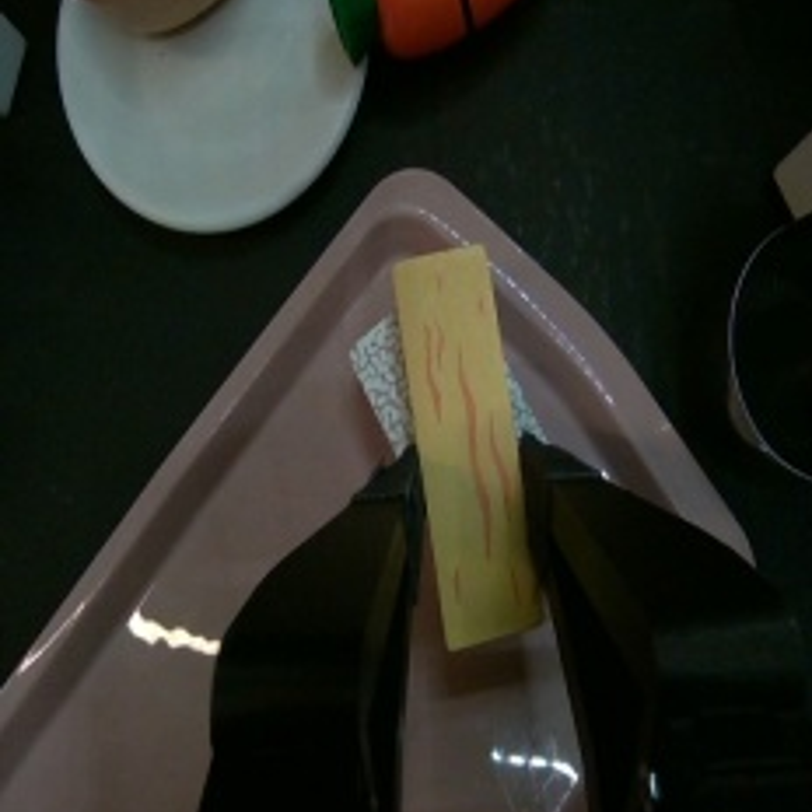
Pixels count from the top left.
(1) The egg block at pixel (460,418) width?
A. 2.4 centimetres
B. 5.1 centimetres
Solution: A
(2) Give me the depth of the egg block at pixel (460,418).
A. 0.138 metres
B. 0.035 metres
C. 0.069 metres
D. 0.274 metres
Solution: A
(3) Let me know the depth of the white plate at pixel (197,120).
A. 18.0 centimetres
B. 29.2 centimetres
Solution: A
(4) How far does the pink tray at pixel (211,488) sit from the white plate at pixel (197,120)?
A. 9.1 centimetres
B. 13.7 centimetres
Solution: A
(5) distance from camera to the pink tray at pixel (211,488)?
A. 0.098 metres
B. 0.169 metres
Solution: B
